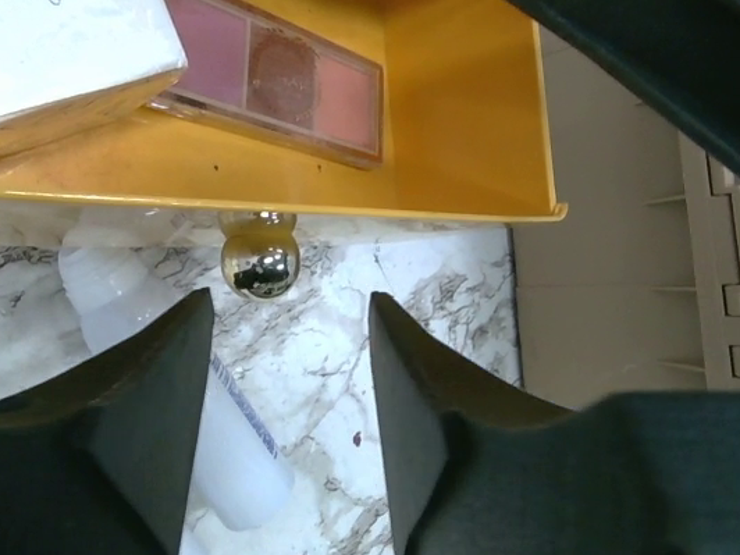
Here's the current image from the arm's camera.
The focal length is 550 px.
For an observer way out past the pink rectangular palette seen at (262, 78) and the white compact seen at (21, 32), facing the camera, which would be the foreground object, the white compact seen at (21, 32) or the pink rectangular palette seen at (262, 78)? Answer in JSON.
=> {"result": "the pink rectangular palette"}
Project the centers of the white compact seen at (21, 32) and the pink rectangular palette seen at (262, 78) onto the image's horizontal axis. Which end of the resulting interval, left or right, comes from the pink rectangular palette seen at (262, 78)? Answer in JSON.
=> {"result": "right"}
When adding a border on one side to centre the white compact seen at (21, 32), which side gets the border, right or left? Answer in JSON.
=> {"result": "left"}
